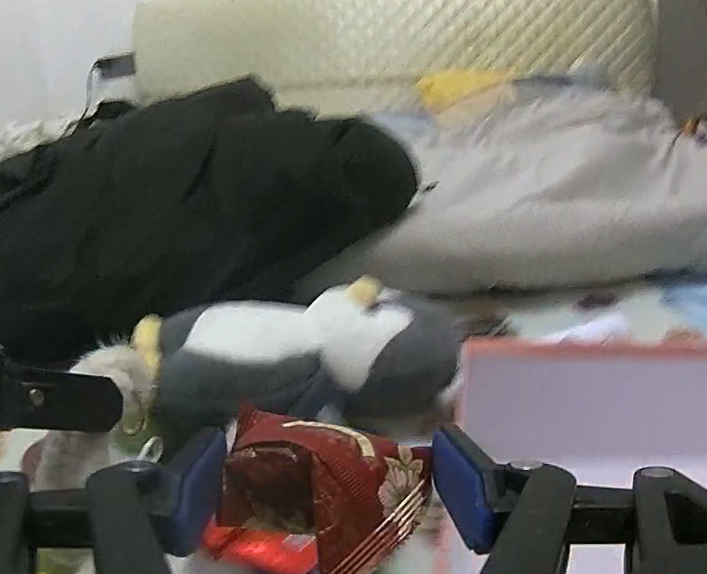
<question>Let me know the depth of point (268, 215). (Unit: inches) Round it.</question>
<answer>approx. 27 inches</answer>
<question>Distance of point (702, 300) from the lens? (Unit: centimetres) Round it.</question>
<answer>approx. 76 centimetres</answer>
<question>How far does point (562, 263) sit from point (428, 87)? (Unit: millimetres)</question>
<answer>approx. 1115 millimetres</answer>
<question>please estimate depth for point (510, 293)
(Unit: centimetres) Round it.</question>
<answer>approx. 82 centimetres</answer>
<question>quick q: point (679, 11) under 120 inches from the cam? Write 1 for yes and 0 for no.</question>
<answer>1</answer>
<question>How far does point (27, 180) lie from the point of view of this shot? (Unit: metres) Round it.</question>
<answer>approx. 0.74 metres</answer>
